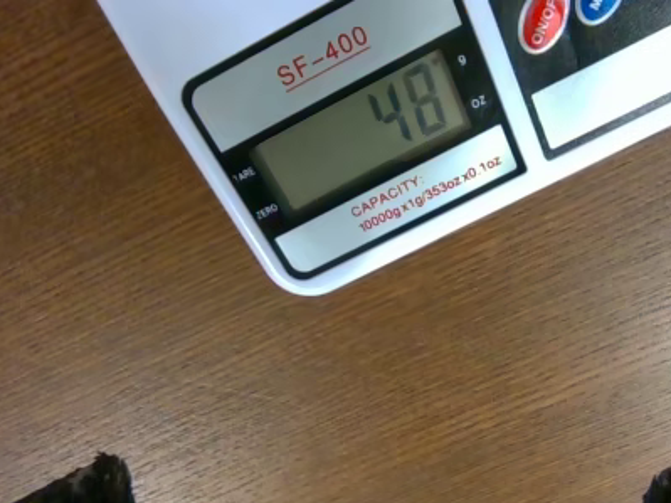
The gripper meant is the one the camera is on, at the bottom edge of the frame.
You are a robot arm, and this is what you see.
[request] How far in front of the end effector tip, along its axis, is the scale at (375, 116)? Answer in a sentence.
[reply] The scale at (375, 116) lies ahead of the gripper tips, along the gripper axis, by 69 mm.
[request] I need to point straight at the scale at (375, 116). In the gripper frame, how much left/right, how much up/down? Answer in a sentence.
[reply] The gripper should go 5 mm to the left and 55 mm up.
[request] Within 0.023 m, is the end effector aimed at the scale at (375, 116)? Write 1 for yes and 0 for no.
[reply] 0
